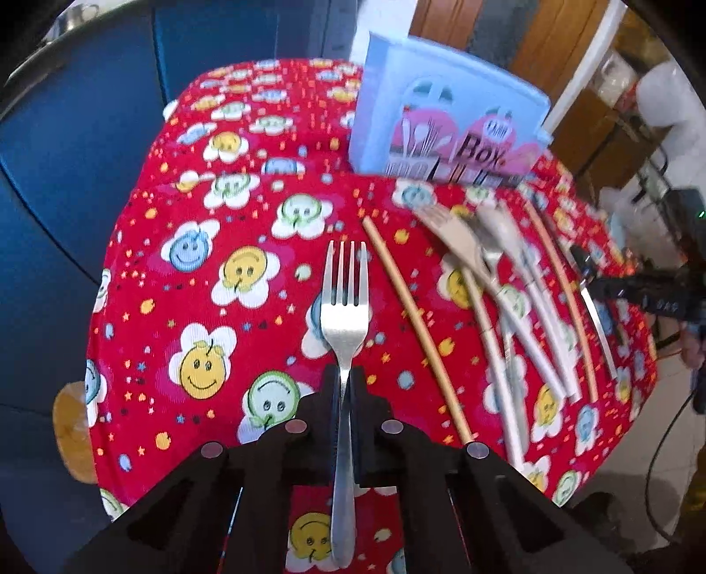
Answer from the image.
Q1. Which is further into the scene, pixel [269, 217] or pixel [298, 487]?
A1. Pixel [269, 217]

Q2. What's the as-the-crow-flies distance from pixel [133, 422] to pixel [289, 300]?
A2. 110 millimeters

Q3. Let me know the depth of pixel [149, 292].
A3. 129 millimeters

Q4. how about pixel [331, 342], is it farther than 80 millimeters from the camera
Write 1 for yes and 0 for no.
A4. 1

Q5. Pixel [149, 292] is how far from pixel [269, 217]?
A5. 89 millimeters

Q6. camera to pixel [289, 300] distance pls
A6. 142 millimeters

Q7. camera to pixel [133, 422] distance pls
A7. 98 millimeters

